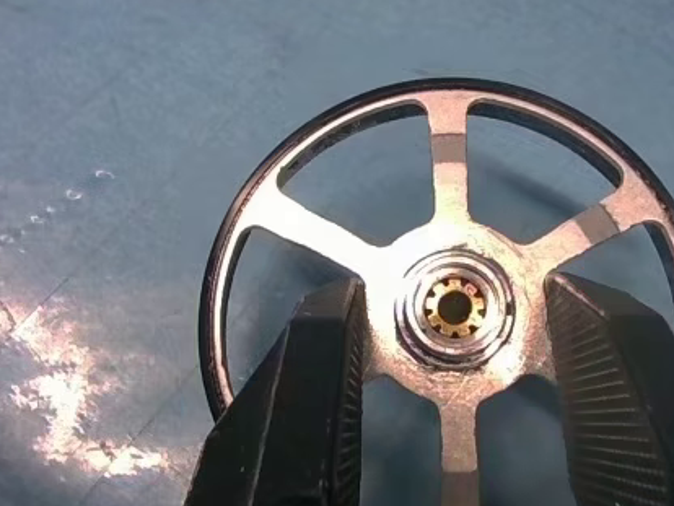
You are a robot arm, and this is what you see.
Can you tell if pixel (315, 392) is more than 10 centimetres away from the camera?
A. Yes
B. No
B
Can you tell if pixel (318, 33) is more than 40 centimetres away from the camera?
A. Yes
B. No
B
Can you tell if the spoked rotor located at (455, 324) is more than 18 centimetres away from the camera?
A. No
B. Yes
A
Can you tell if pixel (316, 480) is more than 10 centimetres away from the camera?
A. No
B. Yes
A
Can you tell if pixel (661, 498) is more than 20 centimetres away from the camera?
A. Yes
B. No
B
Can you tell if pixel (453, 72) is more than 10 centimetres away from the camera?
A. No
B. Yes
B
